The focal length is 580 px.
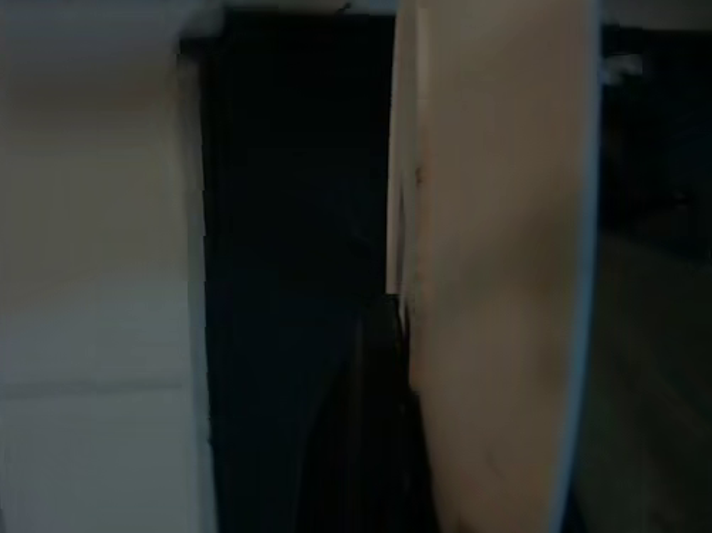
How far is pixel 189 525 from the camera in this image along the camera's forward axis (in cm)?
58.8

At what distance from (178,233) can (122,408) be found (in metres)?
0.183

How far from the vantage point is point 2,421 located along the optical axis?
0.577 meters

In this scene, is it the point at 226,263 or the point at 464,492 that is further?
the point at 226,263

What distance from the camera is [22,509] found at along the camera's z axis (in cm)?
58.4

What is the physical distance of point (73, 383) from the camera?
57.5 cm

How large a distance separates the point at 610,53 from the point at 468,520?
2.087 feet

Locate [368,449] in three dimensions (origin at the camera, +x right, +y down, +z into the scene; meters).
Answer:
(0.002, 0.022, 0.069)

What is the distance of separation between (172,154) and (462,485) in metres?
0.544

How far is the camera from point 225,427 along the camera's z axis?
578mm

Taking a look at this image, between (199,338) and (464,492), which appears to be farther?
(199,338)

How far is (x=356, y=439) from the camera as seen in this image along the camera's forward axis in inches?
2.75

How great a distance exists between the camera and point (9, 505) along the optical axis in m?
0.584

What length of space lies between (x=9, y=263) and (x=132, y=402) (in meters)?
0.180

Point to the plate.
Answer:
(499,275)

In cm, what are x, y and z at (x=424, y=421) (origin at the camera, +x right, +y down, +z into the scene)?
(0.8, 1.9, 7.1)

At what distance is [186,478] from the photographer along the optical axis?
58.3 cm
